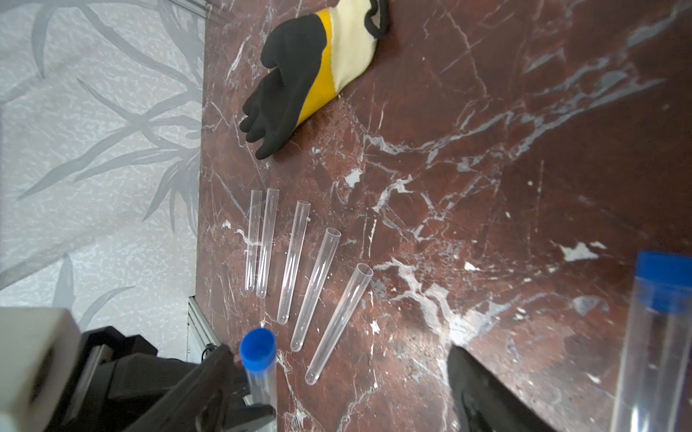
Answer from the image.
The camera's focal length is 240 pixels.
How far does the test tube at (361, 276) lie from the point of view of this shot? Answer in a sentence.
Its depth is about 21.8 centimeters.
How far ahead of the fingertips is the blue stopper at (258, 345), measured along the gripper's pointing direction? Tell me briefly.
Looks like 1.1 centimeters.
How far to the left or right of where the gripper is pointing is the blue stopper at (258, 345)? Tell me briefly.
Maybe 3.7 centimeters left.
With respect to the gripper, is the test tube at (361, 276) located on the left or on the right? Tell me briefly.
Right, I think.
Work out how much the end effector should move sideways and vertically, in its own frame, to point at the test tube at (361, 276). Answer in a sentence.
Move the gripper 2.0 centimeters right and 5.4 centimeters down.
